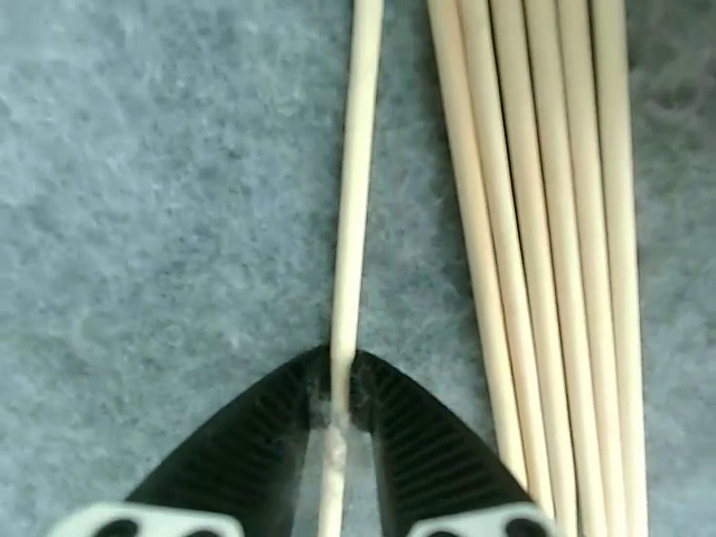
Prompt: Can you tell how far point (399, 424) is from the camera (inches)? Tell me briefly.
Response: 3.9 inches.

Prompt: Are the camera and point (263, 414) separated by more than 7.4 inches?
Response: no

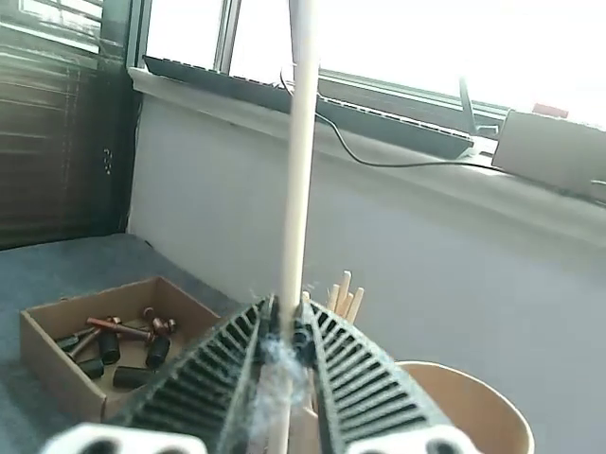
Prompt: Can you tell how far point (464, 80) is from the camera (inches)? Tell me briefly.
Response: 27.0 inches.

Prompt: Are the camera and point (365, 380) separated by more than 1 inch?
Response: yes

